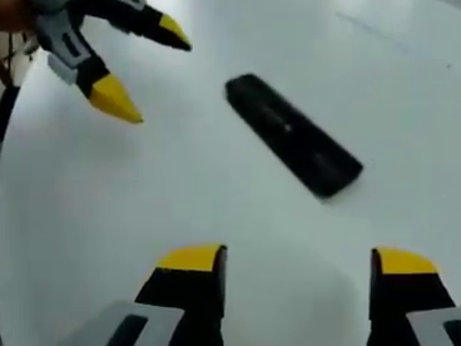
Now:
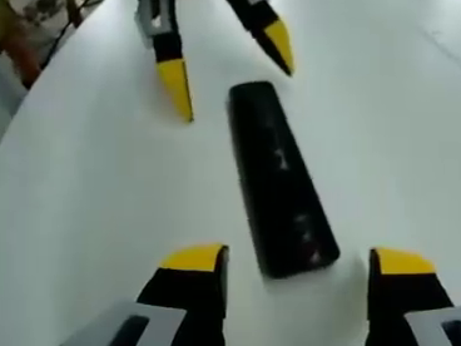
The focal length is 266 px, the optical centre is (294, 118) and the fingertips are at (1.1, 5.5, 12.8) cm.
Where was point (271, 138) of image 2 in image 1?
[270, 111]
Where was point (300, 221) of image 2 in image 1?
[318, 157]
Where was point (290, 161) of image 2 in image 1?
[291, 122]
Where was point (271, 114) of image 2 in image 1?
[261, 95]
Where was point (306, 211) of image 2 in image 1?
[320, 151]
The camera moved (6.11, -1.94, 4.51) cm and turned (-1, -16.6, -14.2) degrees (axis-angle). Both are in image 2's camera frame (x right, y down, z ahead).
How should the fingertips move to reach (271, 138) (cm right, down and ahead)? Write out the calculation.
Same point in image 1: (270, 111)
Lens distortion: small
With the camera's turn undone = (270, 111) rotated by (1, 16.6, 14.2) degrees = (350, 110)
Parallax in x = 350 - 271 = 79 px
Pixels from centre = 350 - 294 = 56 px
Depth = (focal length * move right - pixels from centre * move ahead) / parallax = (266 * 6.11 - 56 * 4.51) / 79 = (1625.26 - 252.56) / 79 = 1372.7 / 79 = 17.4 cm
Right of the camera = (x - centre x) * depth / focal length = (271 - 294) * 17.4 / 266 = -1.5 cm
Down from the camera = (y - centre y) * depth / focal length = (138 - 118) * 17.4 / 266 = 1.3 cm
Offset = (right, down, depth) - fingertips = (-1.5, 1.3, 17.4) - (1.1, 5.5, 12.8) = (-2.6, -4.2, 4.6) cm
Would the fingertips close on that exact spot? no
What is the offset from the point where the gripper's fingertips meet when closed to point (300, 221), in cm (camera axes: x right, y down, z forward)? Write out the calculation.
Same point in image 1: (318, 157)
Lens distortion: small
With the camera's turn undone = (318, 157) rotated by (1, 16.6, 14.2) degrees = (388, 170)
Parallax in x = 388 - 300 = 88 px
Pixels from centre = 388 - 294 = 94 px
Depth = (focal length * move right - pixels from centre * move ahead) / parallax = (266 * 6.11 - 94 * 4.51) / 88 = (1625.26 - 423.94) / 88 = 1201.32 / 88 = 13.7 cm
Right of the camera ≈ 0.3 cm
Down from the camera ≈ 5.7 cm
Offset = (right, down, depth) - fingertips = (0.3, 5.7, 13.7) - (1.1, 5.5, 12.8) = (-0.8, 0.2, 0.9) cm
Would the fingertips close on that exact spot? maybe
